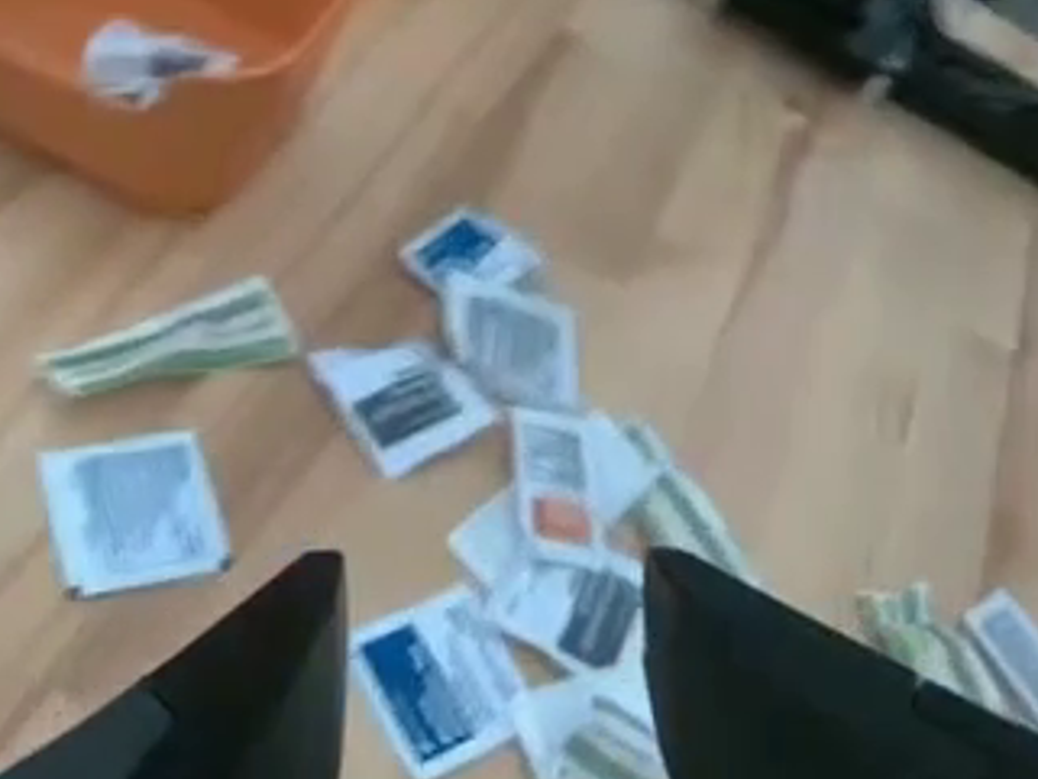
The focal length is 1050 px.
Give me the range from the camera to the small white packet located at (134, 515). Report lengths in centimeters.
Estimated at 31.8 cm.
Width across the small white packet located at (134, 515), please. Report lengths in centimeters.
Roughly 4.9 cm.
